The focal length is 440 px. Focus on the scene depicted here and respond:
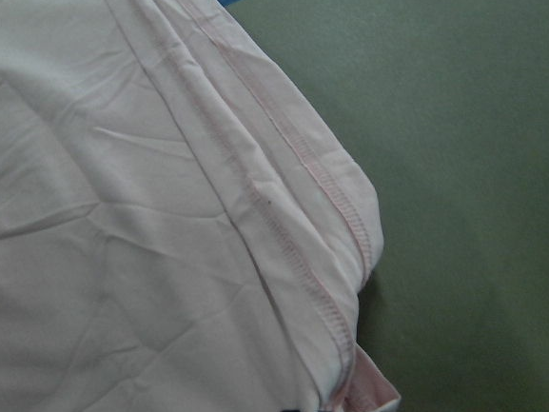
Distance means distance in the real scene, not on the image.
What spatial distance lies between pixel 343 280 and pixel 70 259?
14.4 centimetres

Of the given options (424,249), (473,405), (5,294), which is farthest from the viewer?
(5,294)

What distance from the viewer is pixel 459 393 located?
0.184m

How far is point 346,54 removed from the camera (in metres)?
0.240

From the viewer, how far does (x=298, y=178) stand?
208 millimetres

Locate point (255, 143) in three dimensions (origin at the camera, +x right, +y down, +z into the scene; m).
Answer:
(-0.010, -0.032, 0.221)

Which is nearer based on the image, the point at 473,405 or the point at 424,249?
the point at 473,405

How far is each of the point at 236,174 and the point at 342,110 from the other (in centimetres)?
6.6

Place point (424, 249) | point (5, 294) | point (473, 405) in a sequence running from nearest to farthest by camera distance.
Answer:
point (473, 405), point (424, 249), point (5, 294)

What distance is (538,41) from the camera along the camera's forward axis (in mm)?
223

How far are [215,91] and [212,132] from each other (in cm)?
2.4

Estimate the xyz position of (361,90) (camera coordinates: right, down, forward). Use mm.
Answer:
(46, -61, 233)

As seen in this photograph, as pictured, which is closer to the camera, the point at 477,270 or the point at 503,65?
the point at 477,270

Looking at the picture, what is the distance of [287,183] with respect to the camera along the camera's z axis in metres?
0.208

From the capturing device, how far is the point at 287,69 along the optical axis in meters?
0.244

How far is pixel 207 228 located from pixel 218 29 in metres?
0.117

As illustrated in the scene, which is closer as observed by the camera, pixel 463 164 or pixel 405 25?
pixel 463 164

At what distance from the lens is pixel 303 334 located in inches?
6.90

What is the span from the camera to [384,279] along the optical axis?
203 millimetres

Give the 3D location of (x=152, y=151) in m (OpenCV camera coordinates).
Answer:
(-0.067, -0.030, 0.240)

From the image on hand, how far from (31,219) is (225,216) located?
0.360ft

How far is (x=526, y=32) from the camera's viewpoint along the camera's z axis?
22.5 centimetres

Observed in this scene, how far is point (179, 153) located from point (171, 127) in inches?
0.66
